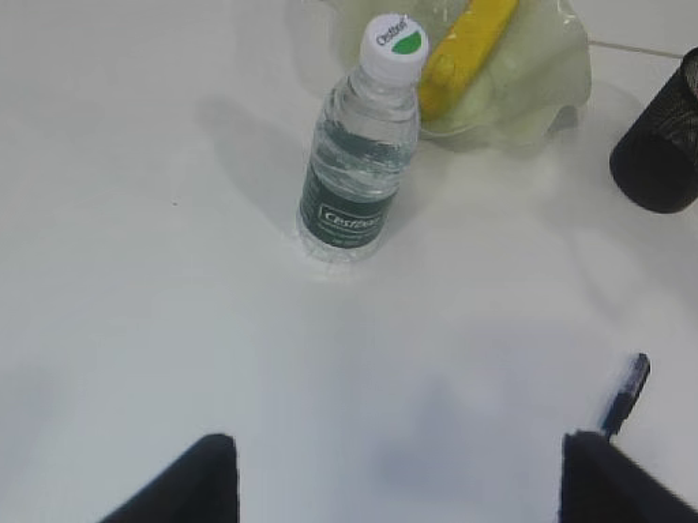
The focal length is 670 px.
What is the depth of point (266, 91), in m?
0.51
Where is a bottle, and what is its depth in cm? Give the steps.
Location: (366, 136)
Edges: (318, 121), (411, 154)
Size in pixels = √((411 - 318)² + (154 - 121)²) = 99 px
Actual size ≈ 5.5 cm
Depth = focal length · actual size / size in pixels = 670 · 5.5 / 99 = 37.2 cm
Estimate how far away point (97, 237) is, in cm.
42.7
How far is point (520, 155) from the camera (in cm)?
54.4
